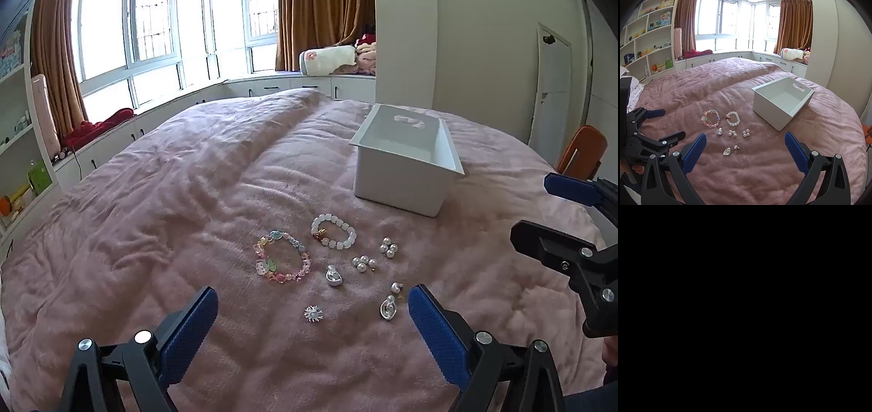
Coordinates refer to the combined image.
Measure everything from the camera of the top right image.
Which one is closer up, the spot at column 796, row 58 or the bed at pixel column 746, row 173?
The bed at pixel column 746, row 173.
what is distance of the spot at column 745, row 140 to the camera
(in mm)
305 mm.
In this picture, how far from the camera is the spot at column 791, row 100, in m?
0.494 m.
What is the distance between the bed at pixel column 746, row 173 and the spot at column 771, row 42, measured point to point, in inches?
112.8 in.
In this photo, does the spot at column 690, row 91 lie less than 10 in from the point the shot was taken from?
No.
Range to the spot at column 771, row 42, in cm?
221.7 cm.
